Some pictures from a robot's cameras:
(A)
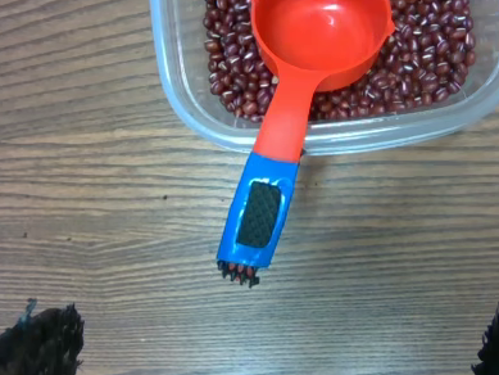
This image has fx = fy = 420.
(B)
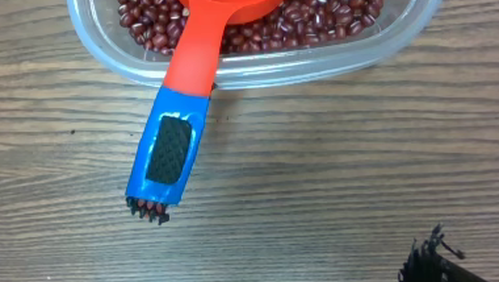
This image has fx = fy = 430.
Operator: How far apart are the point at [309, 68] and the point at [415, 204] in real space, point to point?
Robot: around 124 millimetres
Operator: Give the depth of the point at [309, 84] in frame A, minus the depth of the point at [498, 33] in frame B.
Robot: -67 millimetres
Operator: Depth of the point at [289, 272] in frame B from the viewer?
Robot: around 269 millimetres
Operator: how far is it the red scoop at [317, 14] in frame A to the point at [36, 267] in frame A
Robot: around 250 millimetres
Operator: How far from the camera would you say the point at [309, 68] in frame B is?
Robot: around 182 millimetres
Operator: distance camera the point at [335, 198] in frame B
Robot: around 261 millimetres
